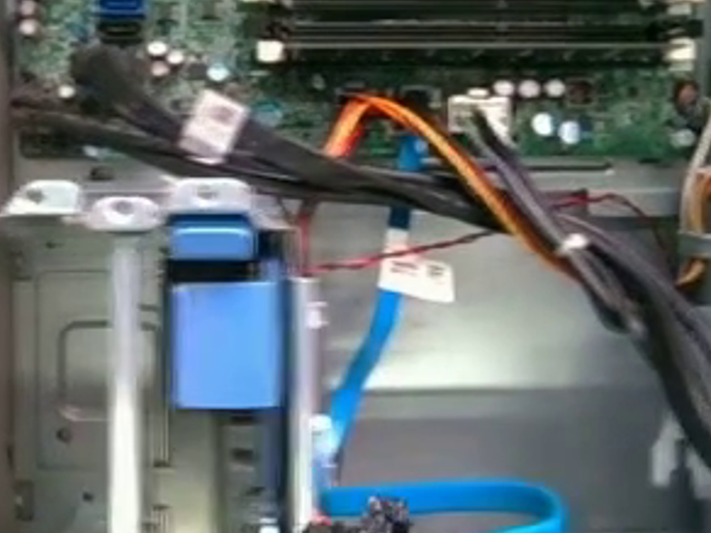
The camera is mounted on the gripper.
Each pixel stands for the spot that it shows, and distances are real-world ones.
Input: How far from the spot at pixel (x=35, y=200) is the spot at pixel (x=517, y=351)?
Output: About 22.0 centimeters.
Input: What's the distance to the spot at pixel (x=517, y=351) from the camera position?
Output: I'd estimate 37.0 centimeters.
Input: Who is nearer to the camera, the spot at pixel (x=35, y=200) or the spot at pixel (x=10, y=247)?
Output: Looks like the spot at pixel (x=35, y=200).
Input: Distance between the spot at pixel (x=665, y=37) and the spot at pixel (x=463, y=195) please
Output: Roughly 9.9 centimeters.
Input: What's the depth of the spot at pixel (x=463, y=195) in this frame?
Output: Close to 30.0 centimeters.
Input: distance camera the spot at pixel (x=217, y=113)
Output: Roughly 26.4 centimeters.
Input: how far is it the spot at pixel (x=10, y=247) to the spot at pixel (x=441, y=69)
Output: Just about 16.7 centimeters.
